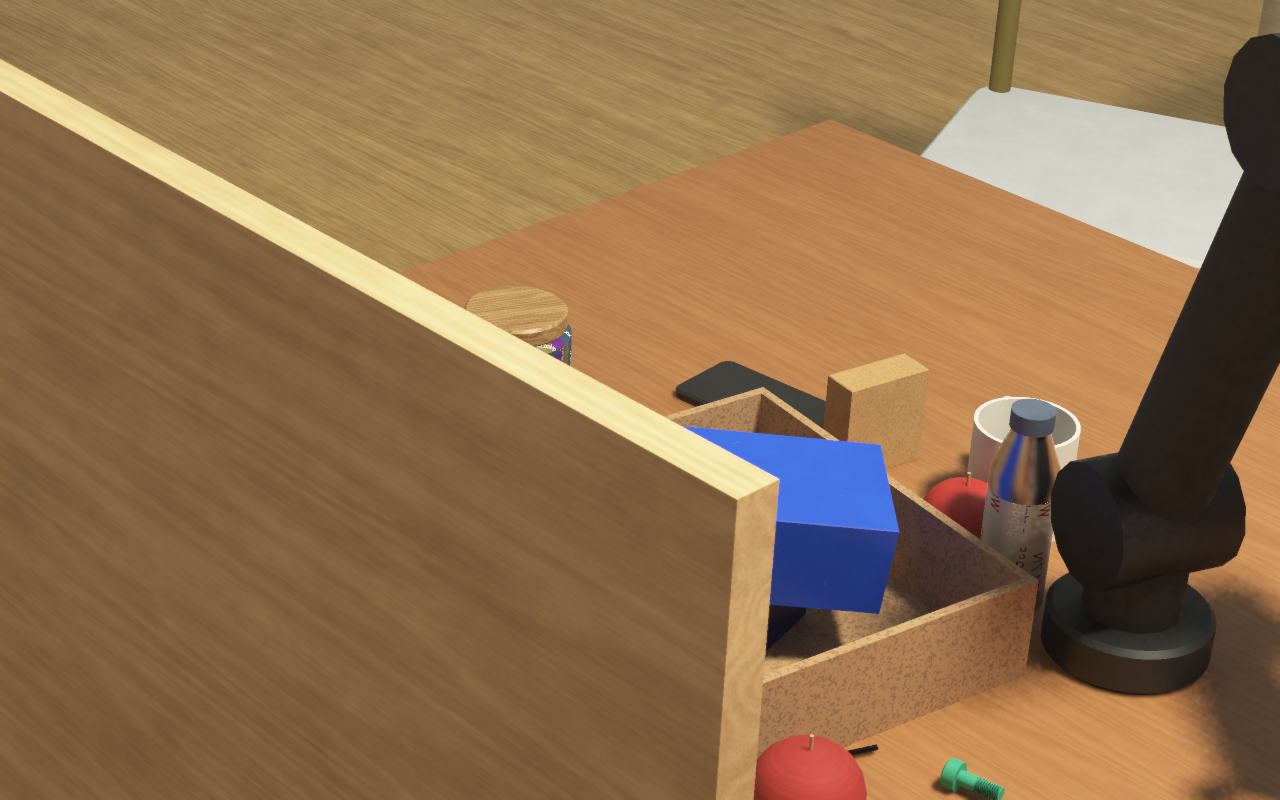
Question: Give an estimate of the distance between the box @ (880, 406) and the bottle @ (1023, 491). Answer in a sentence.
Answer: Measured in 3D, the distance from the box @ (880, 406) to the bottle @ (1023, 491) is 0.20 metres.

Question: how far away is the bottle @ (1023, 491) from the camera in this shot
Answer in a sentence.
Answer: The camera is separated from the bottle @ (1023, 491) by 1.62 metres.

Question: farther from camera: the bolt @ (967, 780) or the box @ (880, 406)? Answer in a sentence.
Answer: Out of the bolt @ (967, 780) and the box @ (880, 406), the one further from the camera is the box.

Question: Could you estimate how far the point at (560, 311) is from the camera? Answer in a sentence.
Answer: As far as I can tell, the point at (560, 311) is 1.82 metres from the camera.

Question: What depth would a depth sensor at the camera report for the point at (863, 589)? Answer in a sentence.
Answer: Relative to the camera, the point at (863, 589) sits at a depth of 1.56 metres.

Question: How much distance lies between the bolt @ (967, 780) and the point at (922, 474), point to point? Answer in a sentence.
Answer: The Euclidean distance from the bolt @ (967, 780) to the point at (922, 474) measures 0.39 metres.

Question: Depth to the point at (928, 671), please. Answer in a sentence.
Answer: The range from the camera to the point at (928, 671) is 1.54 metres.

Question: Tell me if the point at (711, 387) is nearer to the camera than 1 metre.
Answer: No

